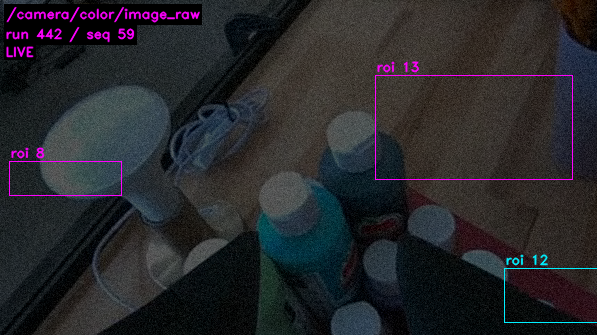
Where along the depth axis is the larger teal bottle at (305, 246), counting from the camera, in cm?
23.5
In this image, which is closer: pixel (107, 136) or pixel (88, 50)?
pixel (107, 136)
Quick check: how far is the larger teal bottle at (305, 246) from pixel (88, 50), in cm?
282.1
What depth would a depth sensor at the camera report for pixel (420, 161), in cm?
41.8
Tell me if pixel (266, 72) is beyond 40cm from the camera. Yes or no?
yes
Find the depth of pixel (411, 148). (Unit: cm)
43.0
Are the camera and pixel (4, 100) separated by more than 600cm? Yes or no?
no
